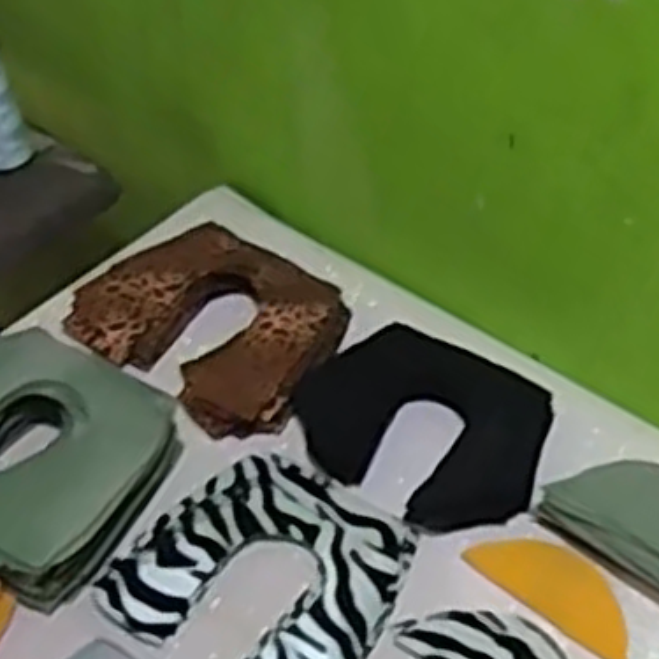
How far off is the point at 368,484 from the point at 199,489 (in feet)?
0.342

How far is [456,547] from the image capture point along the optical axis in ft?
2.234

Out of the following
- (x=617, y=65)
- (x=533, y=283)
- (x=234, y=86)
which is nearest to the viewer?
(x=617, y=65)

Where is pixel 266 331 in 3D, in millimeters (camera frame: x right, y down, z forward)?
(-42, 1, 780)

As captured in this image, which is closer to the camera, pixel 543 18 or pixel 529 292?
pixel 543 18

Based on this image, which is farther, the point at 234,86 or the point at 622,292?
the point at 234,86

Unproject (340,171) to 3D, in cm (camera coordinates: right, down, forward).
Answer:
(0.9, -11.5, 81.5)

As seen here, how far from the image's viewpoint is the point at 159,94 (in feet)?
3.003

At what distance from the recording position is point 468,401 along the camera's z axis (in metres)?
0.717

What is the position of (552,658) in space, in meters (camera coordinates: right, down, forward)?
(0.126, 0.186, 0.620)

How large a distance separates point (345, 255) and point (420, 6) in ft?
0.841

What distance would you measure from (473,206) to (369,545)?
0.233 metres

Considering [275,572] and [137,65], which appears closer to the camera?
[275,572]

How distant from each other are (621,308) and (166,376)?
12.38 inches

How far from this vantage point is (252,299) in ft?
2.701

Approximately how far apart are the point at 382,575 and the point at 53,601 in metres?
0.186

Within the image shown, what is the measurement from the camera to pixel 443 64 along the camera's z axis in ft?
2.246

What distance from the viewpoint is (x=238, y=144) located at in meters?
0.885

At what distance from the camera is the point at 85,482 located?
0.675 metres

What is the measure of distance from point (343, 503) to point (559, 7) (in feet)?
1.057

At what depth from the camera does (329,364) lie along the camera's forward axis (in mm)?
770

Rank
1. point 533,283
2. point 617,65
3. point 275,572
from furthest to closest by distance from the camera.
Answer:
point 533,283
point 275,572
point 617,65

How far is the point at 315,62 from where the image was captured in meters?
0.770
